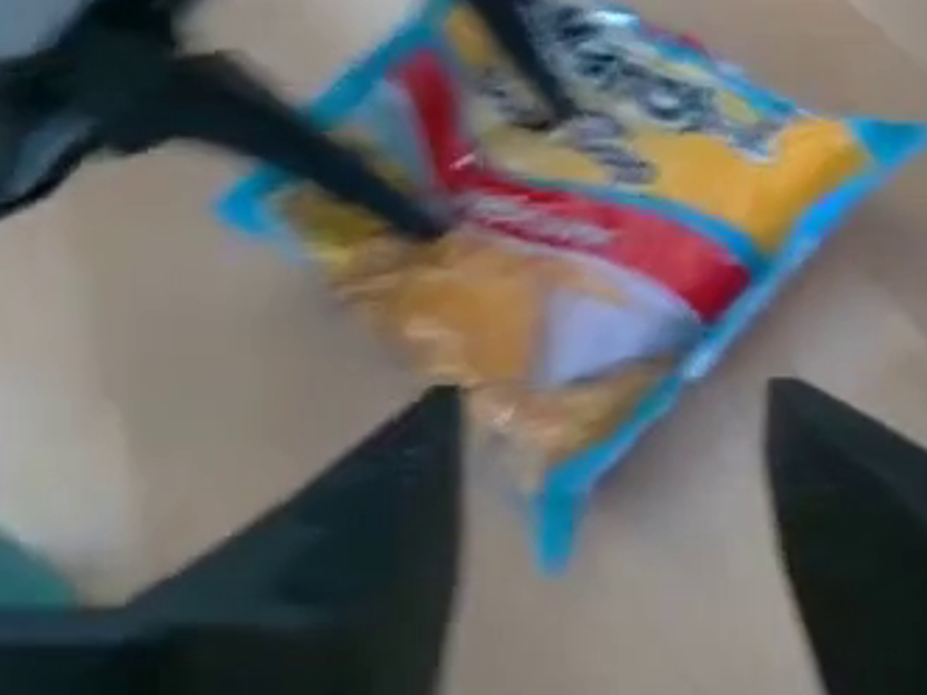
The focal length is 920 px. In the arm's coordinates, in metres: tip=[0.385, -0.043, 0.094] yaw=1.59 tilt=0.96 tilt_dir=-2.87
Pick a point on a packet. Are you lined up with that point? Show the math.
Packet: at (643, 216)
Going straight down, the gripper lands at: (736, 606)
Gap right in the image: about -0.007 m
Gap up in the image: about 0.081 m
Image right, in the arm's axes = (cos(yaw), sin(yaw)) = (cos(1.59), sin(1.59)) = (-0.019, 1.000)
Image up, in the arm's axes = (-sin(yaw), cos(yaw)) = (-1.000, -0.019)
Move = gap right * image right + gap up * image up = -0.007 * (-0.019, 1.000) + 0.081 * (-1.000, -0.019) = (-0.081, -0.009) m
Target = tip + move = (0.385, -0.043) + (-0.081, -0.009) = (0.304, -0.052) m
Length of the move = sqrt((-0.081)^2 + (-0.009)^2) = 0.081 m
Lined up (within 0.02 m)? 0.081 >= 0.02, so no
